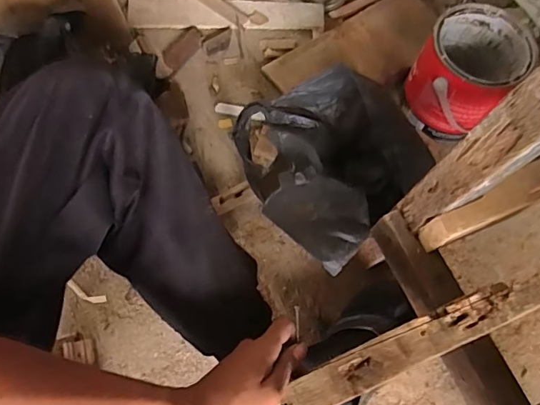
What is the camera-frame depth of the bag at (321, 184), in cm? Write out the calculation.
Edges: (248, 103), (379, 219)
Real size across the view ~ 25.9 cm
Apparent size = sqrt((379 - 248)**2 + (219 - 103)**2) = 175 px
Focal length ~ 470 px
Depth = focal length * real size / apparent size = 470 * 25.9 / 175 = 69.6 cm
